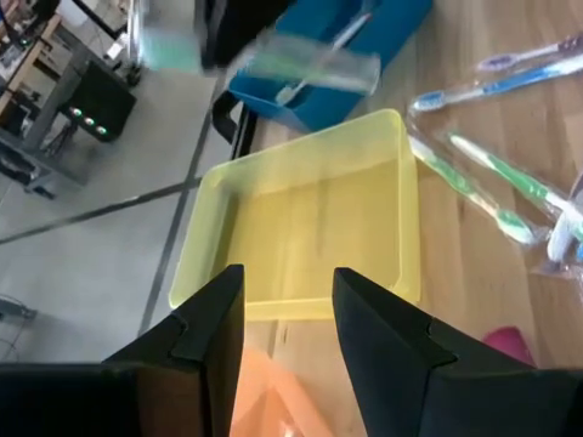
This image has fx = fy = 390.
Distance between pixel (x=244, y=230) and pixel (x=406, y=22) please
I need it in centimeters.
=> 34.2
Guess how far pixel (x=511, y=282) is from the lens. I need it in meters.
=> 0.318
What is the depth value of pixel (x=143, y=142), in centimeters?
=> 314.3
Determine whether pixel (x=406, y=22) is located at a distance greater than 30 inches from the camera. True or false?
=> false
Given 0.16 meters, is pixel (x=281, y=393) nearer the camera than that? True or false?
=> false
